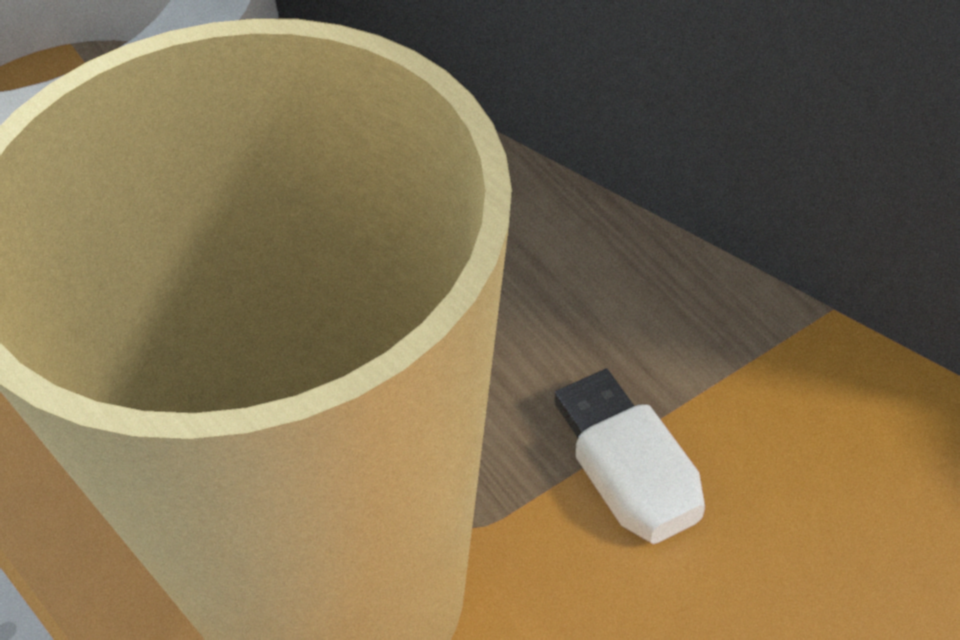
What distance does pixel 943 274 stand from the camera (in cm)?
23.2

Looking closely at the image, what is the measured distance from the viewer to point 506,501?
23.3cm

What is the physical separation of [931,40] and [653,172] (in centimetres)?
7.7

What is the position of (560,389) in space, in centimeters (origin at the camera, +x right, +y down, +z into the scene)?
(1.6, 1.4, 23.9)

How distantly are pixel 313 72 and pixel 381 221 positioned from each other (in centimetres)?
2.5

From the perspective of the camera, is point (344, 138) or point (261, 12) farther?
point (261, 12)

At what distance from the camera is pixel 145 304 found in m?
0.18

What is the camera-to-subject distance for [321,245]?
7.39 inches

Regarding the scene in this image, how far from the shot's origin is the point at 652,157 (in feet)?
0.87

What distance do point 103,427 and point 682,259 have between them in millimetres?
168

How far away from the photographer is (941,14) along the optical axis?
0.646ft

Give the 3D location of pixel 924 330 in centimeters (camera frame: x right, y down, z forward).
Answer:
(8.9, 0.2, 24.5)

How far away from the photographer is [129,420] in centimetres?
12.4

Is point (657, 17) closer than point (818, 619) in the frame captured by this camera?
No

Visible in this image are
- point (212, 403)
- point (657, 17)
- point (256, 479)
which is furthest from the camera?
point (657, 17)

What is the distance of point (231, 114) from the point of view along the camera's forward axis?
0.17 m

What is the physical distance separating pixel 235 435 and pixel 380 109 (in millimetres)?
58
